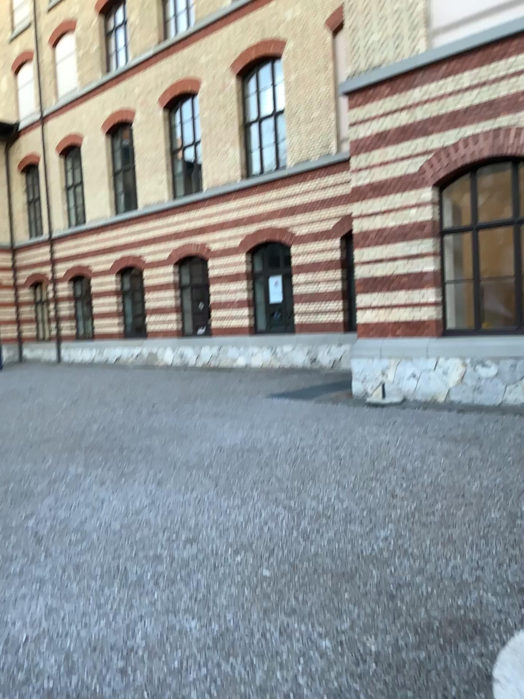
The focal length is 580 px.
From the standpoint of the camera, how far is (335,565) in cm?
349

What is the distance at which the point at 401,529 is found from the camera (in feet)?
12.9

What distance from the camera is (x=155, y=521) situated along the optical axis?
172 inches

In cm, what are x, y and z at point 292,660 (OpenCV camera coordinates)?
(14, 142, 258)

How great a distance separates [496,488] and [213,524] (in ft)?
7.25

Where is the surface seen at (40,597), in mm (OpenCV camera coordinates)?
(-1250, 1455, 3299)

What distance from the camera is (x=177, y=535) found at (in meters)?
4.09

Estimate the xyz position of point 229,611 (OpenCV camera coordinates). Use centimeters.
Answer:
(-16, 141, 303)

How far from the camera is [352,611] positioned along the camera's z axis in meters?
2.95

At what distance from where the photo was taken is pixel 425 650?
2.59 metres

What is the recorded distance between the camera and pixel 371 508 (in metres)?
4.38

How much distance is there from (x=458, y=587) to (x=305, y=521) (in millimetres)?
1314

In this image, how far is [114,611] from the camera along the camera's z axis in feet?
10.1

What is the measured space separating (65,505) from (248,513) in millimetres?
1565

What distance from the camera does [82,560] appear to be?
3.76 metres
